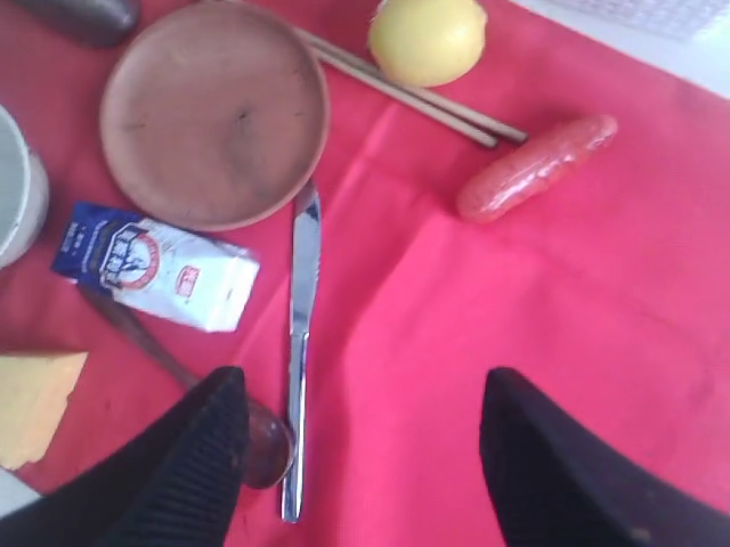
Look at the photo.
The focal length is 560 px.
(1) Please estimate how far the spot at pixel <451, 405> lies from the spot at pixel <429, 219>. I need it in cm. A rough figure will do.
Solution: 11
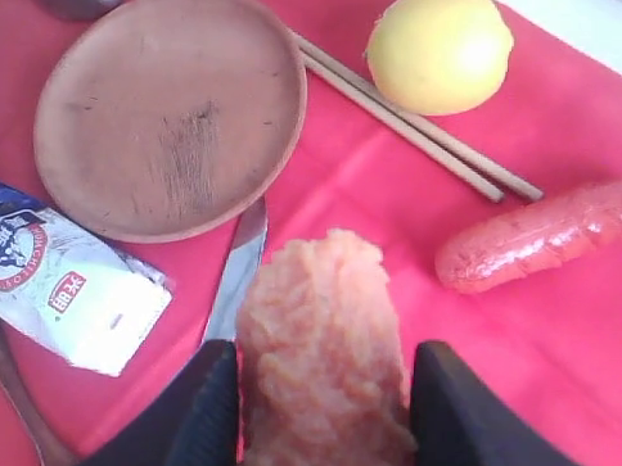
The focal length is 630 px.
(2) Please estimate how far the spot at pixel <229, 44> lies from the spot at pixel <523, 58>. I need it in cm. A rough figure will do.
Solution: 15
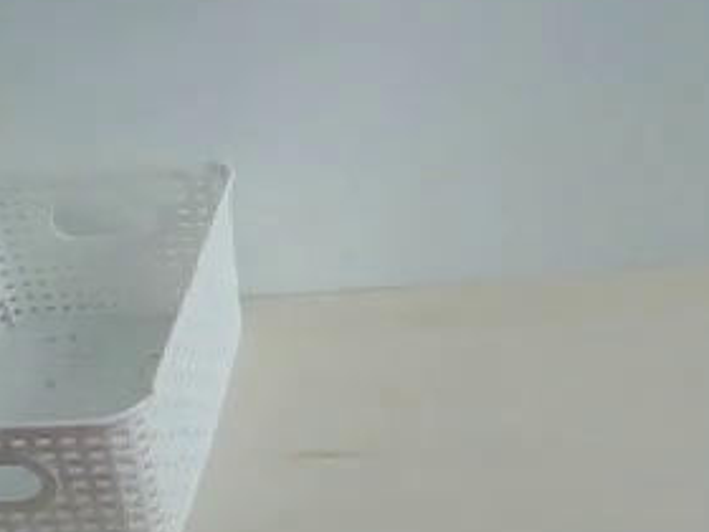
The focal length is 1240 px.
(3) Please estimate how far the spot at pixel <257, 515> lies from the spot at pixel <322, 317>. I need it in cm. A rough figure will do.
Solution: 15
